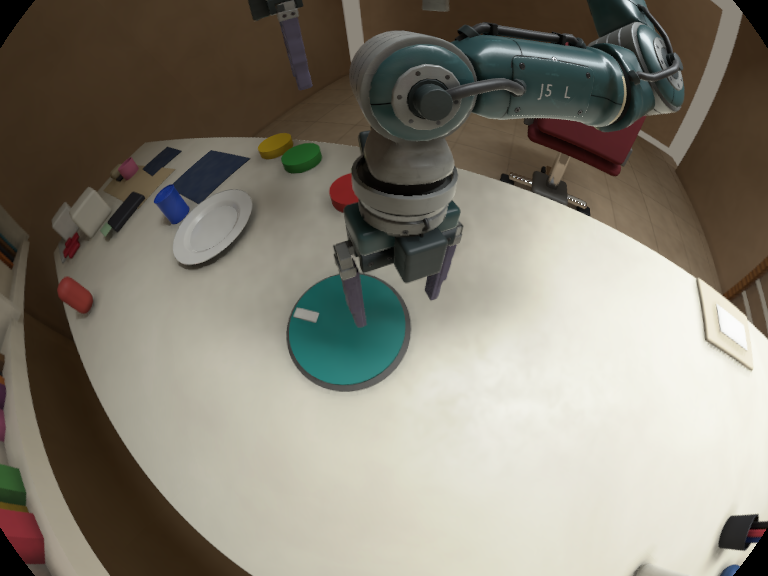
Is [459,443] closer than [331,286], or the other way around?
[459,443]

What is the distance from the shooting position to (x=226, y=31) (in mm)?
1303

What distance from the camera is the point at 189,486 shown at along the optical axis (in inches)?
10.57

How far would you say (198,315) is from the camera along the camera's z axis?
418 mm

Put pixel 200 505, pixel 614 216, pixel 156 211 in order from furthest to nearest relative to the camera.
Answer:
pixel 614 216
pixel 156 211
pixel 200 505

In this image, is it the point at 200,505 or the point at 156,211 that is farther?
the point at 156,211

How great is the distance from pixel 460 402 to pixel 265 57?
122.93 inches

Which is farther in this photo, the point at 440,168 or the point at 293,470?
the point at 293,470

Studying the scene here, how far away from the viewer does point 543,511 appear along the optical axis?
9.20 inches

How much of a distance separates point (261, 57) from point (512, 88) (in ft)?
9.873

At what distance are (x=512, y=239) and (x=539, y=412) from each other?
0.974 feet

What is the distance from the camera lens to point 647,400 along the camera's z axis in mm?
278

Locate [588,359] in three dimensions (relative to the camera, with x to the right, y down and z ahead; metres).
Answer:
(0.319, 0.111, 0.332)

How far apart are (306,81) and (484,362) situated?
1.428 ft

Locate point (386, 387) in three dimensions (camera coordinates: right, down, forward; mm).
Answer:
(3, 132, 345)

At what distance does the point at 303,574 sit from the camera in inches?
8.27

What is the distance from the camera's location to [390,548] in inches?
9.19

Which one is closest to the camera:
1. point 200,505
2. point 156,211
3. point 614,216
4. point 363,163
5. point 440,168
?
point 440,168

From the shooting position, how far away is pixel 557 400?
31.0cm

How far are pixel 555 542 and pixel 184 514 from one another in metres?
0.558

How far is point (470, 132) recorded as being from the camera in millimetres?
1975

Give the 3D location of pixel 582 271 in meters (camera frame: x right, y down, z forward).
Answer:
(0.364, -0.030, 0.408)

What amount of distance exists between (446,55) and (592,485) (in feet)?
1.626
